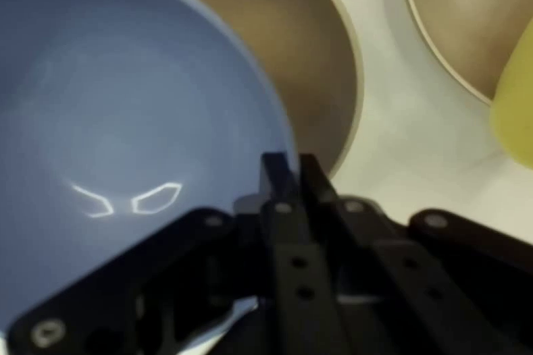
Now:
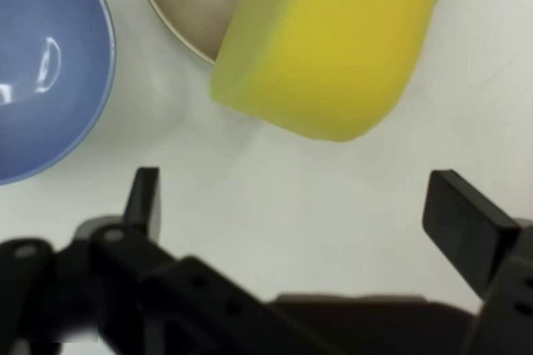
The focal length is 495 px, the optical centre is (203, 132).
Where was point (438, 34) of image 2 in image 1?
out of view
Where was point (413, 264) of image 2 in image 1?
out of view
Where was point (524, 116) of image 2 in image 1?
out of view
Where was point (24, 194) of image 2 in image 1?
hidden
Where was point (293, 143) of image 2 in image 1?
out of view
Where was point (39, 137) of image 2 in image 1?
hidden
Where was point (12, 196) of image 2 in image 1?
hidden
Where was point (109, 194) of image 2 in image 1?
hidden
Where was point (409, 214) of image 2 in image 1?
out of view
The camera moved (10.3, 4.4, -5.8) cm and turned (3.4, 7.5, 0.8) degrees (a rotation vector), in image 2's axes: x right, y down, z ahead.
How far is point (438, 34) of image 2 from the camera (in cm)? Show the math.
In image 1: out of view, so can't triangulate
Depth by eye ≈ 39.1 cm
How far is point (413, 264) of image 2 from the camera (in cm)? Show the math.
In image 1: out of view, so can't triangulate
Depth by eye ≈ 45.2 cm
